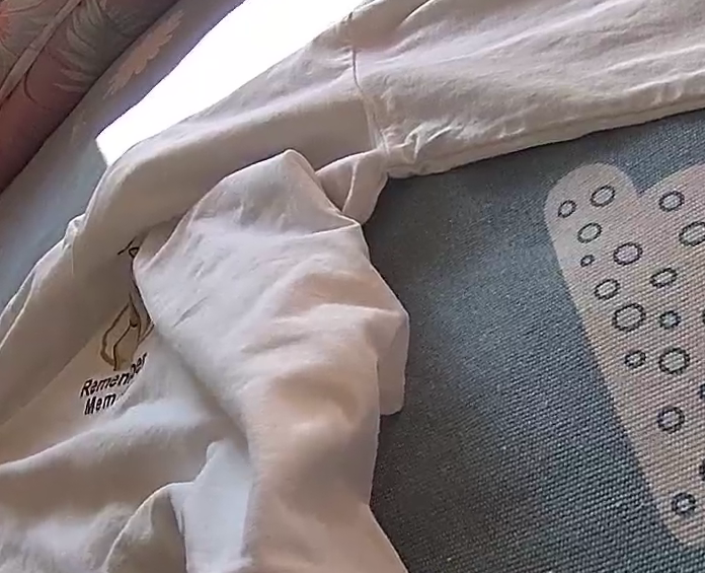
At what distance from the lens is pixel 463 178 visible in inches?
11.35

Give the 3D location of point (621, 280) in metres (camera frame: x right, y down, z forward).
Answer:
(0.077, -0.004, 0.207)

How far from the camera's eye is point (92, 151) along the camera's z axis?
77.4 centimetres

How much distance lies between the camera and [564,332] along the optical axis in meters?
0.211

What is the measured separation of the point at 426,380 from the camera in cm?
23.8

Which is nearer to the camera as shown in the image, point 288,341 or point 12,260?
point 288,341

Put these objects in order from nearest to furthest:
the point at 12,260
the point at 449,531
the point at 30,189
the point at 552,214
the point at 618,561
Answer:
the point at 618,561 → the point at 449,531 → the point at 552,214 → the point at 12,260 → the point at 30,189

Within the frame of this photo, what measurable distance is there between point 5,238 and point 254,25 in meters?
0.492

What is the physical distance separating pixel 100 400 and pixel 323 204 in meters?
0.194

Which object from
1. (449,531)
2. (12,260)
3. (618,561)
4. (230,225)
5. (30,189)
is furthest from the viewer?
(30,189)

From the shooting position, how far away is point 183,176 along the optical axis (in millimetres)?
398

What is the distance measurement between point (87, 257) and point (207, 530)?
0.300 meters

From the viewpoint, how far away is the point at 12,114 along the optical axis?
109.9 centimetres

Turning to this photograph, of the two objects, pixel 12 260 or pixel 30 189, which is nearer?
pixel 12 260

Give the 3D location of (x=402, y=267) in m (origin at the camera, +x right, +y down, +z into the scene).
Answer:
(0.019, -0.007, 0.281)

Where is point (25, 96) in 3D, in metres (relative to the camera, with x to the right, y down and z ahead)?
(-0.496, -0.313, 1.079)

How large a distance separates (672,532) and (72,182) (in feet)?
2.443

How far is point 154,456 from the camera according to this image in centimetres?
31.3

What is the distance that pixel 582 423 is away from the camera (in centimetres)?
19.0

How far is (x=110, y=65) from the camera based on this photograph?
3.401 ft

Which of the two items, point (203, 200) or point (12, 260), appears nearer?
point (203, 200)

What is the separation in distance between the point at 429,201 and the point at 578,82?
75 mm

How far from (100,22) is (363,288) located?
0.929m
